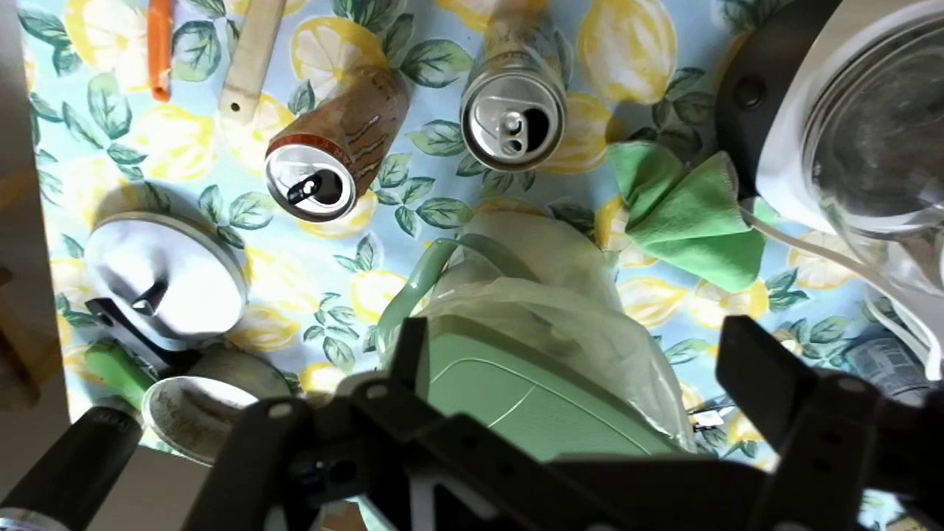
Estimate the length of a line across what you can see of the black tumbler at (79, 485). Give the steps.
Real size ≈ 8.7 cm
Edges: (44, 453), (101, 505)
Size in pixels = sqrt((101 - 44)^2 + (505 - 453)^2) = 77 px
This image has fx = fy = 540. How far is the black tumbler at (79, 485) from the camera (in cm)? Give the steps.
Depth = focal length * real size / size in pixels = 540 * 8.7 / 77 = 61.0 cm
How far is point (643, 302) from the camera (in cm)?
53.2
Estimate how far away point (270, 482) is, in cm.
8.8
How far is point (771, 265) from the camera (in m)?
0.49
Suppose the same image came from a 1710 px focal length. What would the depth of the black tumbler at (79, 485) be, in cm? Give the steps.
Depth = focal length * real size / size in pixels = 1710 * 8.7 / 77 = 193.2 cm
